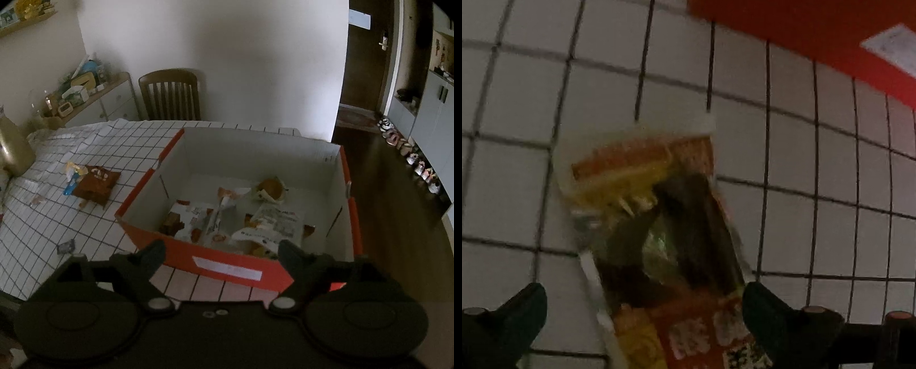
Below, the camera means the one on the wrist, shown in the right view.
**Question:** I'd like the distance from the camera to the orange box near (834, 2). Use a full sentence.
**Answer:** From where the picture was taken, the orange box near (834, 2) is about 18.6 cm away.

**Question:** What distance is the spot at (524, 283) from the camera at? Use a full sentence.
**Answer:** The range from the camera to the spot at (524, 283) is 16.1 cm.

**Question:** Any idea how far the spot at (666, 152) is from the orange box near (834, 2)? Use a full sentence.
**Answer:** The spot at (666, 152) and the orange box near (834, 2) sit about 12.3 cm from each other.

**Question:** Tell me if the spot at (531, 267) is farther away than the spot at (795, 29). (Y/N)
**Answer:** N

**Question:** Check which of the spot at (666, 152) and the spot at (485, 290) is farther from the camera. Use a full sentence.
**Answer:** In this photo, of the spot at (666, 152) and the spot at (485, 290), the more distant one is the spot at (666, 152).

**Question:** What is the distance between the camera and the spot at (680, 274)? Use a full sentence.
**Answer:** The distance from the camera to the spot at (680, 274) comes out to 18.6 cm.

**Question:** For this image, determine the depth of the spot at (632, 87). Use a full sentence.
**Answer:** The distance from the camera to the spot at (632, 87) is 19.5 cm.

